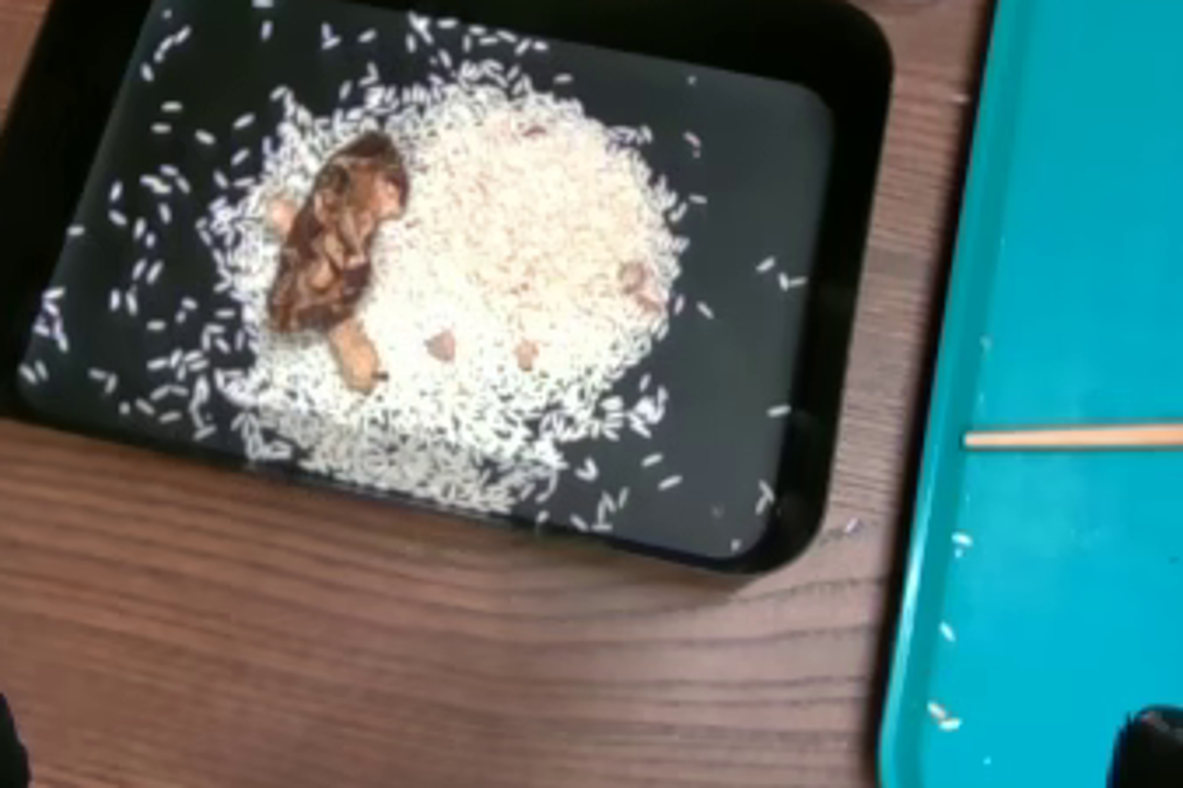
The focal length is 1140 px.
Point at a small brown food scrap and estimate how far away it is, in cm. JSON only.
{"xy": [362, 190], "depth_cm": 36.7}
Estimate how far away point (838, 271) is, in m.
0.362
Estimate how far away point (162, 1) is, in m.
0.405
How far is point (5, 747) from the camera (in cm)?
9.4
